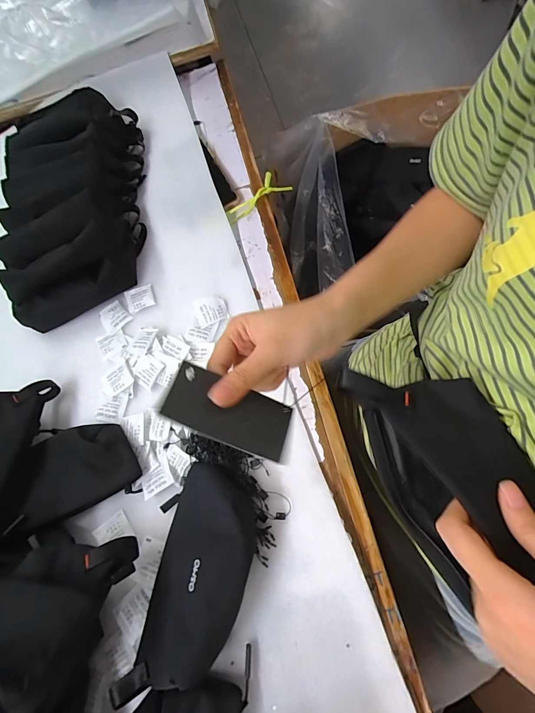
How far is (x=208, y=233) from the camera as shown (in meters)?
0.511

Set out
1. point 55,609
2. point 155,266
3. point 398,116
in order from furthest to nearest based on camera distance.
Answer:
point 398,116 → point 155,266 → point 55,609

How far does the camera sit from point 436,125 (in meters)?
0.802

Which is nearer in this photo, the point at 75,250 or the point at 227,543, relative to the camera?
the point at 227,543

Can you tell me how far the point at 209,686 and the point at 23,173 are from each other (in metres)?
0.671

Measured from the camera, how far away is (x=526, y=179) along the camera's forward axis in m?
0.210

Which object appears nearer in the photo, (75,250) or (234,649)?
(234,649)

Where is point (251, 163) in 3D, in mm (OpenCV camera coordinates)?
(-26, -317, 562)

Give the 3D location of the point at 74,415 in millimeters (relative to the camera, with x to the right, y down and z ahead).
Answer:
(-250, 76, 445)

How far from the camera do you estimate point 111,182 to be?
50.5 centimetres

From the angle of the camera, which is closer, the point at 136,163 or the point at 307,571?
the point at 307,571

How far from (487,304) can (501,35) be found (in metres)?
2.131

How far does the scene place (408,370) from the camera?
1.167 ft

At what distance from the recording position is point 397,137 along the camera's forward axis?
0.844 meters

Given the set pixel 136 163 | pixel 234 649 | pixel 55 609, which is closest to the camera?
pixel 55 609

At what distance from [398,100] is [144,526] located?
0.994 m

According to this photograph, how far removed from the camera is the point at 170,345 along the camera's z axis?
1.470 ft

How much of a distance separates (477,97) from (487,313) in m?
0.167

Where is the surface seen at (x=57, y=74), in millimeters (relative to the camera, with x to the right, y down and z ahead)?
(-380, -510, 620)

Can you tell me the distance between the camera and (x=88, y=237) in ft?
1.481

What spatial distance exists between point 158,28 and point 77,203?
0.376 metres

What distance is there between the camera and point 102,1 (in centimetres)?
60.6

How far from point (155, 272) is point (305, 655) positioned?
0.488 metres
